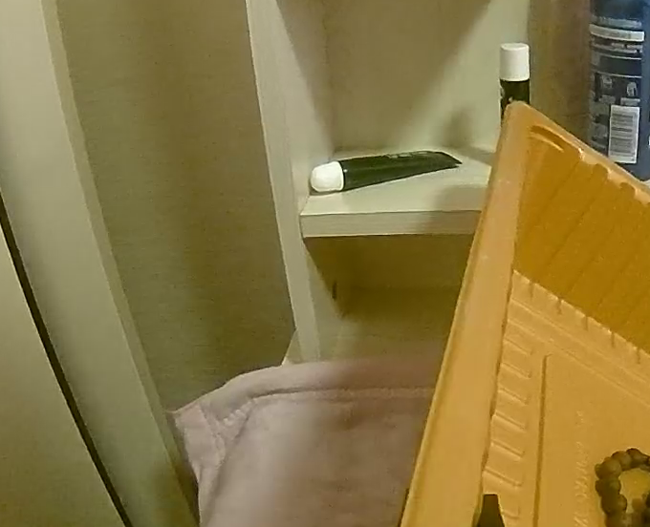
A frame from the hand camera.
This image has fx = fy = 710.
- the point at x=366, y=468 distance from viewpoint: 0.319 meters
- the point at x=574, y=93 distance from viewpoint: 0.362 meters
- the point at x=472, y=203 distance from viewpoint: 0.348 meters
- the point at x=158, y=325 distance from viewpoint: 0.527 meters
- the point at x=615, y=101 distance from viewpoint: 0.328 meters
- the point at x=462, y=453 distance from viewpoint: 0.119 meters
